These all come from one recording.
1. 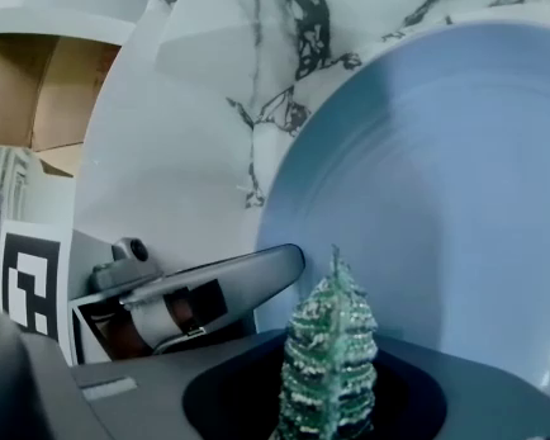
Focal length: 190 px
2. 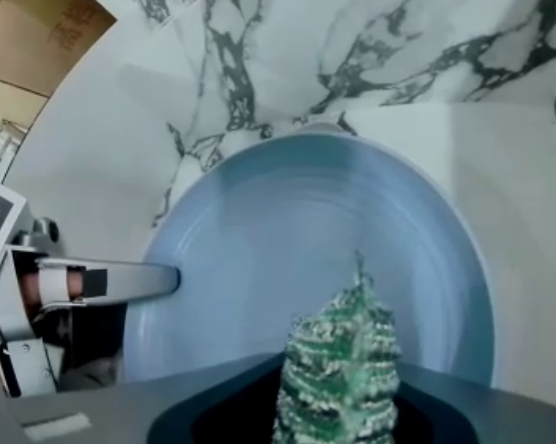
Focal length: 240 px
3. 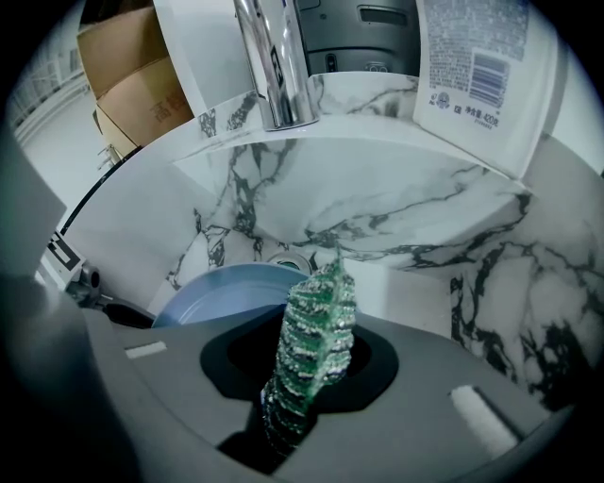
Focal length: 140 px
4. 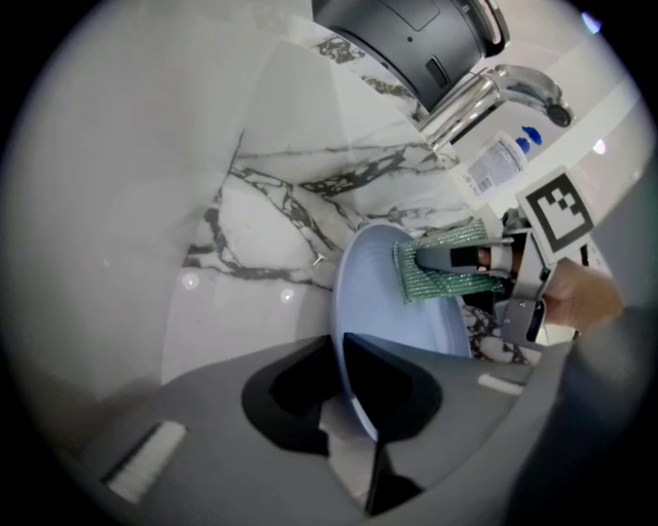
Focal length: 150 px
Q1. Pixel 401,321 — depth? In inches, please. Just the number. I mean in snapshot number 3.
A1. 4

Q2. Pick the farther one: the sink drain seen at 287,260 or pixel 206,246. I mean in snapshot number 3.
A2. pixel 206,246

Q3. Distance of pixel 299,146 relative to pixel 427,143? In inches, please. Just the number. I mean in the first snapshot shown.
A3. 3

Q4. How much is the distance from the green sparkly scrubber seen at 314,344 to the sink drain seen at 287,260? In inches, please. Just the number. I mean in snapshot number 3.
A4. 5

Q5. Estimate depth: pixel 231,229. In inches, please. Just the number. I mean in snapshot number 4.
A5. 4

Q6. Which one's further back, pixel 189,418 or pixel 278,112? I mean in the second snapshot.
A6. pixel 278,112

